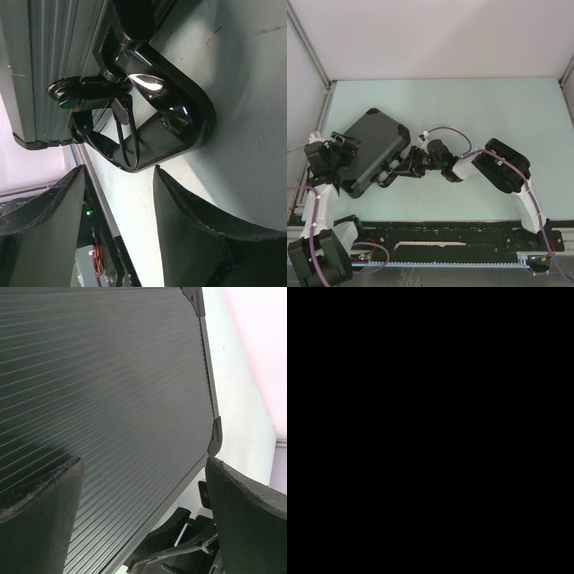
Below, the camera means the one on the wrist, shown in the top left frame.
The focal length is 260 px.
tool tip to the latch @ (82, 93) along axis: 1.6 inches
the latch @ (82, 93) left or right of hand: Left
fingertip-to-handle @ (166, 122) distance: 1.8 inches
